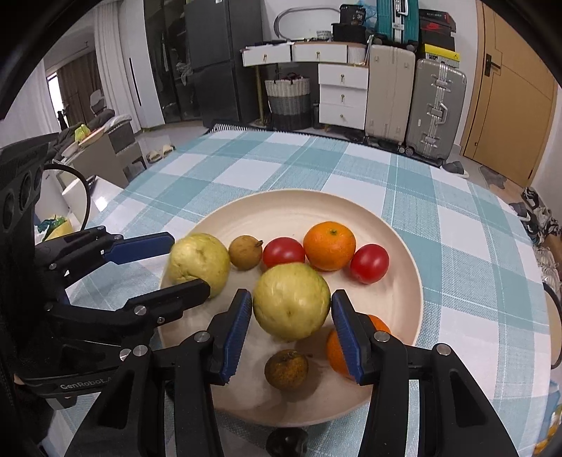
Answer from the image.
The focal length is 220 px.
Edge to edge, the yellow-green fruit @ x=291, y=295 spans 4.2 centimetres.
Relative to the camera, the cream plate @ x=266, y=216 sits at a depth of 22.2 centimetres.
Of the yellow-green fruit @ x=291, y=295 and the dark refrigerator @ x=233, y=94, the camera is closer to the yellow-green fruit.
